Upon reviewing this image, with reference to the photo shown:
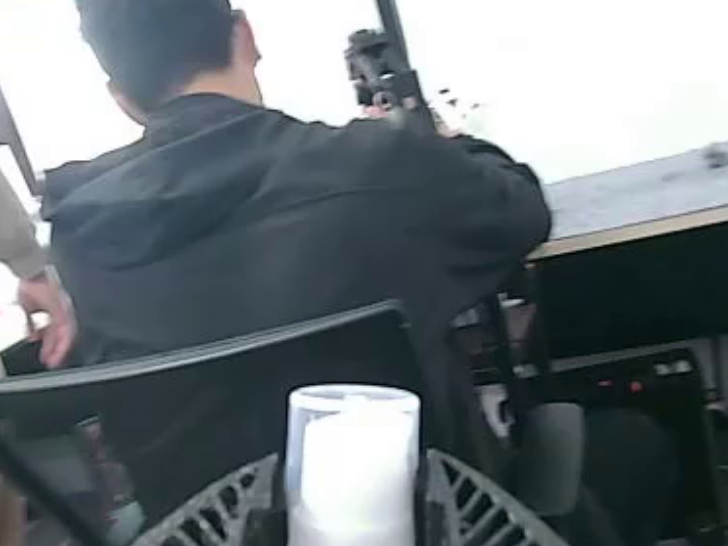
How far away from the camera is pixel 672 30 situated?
5.002 feet

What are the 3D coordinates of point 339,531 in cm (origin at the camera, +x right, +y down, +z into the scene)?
(-0.3, 3.6, 12.0)

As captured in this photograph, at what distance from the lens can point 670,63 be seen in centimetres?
154.2

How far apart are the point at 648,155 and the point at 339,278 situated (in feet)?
3.27

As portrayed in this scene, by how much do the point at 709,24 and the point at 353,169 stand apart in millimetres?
966

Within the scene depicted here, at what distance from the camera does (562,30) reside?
1.61m

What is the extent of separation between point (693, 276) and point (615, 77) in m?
0.38

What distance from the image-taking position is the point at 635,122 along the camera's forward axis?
5.248 ft

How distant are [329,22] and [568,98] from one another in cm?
50.5

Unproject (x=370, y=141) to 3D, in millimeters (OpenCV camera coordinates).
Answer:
(6, -116, 797)

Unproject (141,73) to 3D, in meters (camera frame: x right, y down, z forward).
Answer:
(-0.236, -0.212, 0.970)

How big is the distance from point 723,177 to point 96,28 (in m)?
0.99

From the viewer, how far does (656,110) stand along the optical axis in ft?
5.17

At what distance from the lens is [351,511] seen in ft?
0.39

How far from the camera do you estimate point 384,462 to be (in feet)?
0.40

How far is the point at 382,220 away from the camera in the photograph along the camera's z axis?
31.14 inches

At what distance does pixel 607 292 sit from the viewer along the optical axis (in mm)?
1579

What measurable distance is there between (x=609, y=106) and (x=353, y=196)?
0.97 metres
